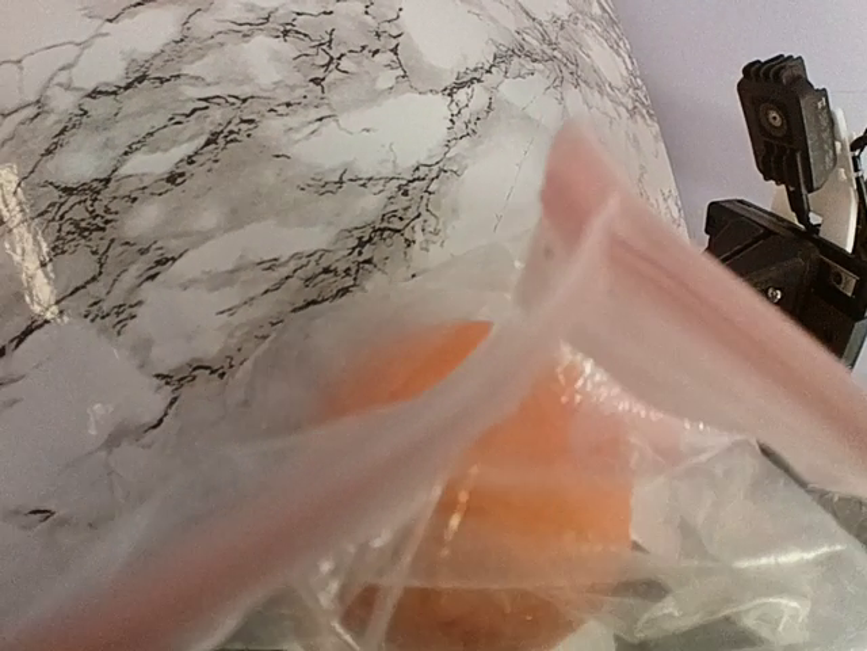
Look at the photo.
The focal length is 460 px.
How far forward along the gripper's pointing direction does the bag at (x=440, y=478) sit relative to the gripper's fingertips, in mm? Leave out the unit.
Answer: 31
